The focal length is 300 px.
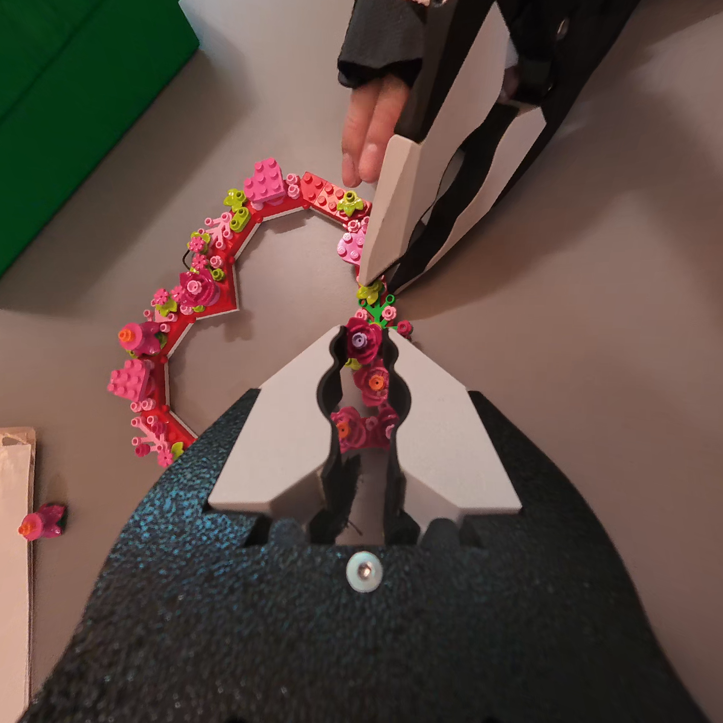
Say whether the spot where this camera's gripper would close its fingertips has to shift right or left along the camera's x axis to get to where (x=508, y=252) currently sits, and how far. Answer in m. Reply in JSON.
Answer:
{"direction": "right", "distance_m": 0.081}

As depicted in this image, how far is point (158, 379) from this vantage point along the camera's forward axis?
0.191m

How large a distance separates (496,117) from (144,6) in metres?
0.226

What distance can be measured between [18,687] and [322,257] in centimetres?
33.4

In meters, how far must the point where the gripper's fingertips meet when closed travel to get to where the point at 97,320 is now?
0.197

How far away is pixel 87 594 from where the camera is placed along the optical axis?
0.192 metres

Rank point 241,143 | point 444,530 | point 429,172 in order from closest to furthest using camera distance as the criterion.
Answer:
point 444,530 < point 429,172 < point 241,143

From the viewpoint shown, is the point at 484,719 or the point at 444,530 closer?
the point at 484,719

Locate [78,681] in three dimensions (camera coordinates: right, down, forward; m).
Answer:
(-0.039, 0.044, 0.042)

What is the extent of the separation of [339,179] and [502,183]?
98mm

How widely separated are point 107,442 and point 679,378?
1.084 feet

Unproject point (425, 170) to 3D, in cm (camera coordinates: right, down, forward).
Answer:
(2.5, -7.4, 11.7)

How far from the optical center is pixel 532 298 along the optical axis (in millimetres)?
163

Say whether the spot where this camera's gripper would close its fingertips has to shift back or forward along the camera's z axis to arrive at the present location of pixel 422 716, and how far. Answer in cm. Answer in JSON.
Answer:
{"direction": "back", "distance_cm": 11.5}

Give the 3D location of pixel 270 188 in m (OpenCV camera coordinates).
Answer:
(-0.054, -0.102, 0.178)

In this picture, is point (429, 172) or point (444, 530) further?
point (429, 172)

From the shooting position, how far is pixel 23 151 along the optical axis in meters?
0.193

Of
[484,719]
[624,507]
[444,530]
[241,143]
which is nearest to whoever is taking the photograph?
[484,719]

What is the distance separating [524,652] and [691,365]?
175mm

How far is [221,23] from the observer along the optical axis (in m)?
0.222

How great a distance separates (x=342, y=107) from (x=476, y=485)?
0.234 metres

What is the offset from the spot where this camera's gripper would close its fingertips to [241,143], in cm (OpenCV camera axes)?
(-8.2, -13.4, 5.6)

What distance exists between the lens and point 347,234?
0.559 feet

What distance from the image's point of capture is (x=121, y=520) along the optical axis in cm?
19.4

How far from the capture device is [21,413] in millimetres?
218

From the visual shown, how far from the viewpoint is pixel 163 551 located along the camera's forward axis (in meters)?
0.056

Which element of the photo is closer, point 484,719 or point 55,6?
point 484,719
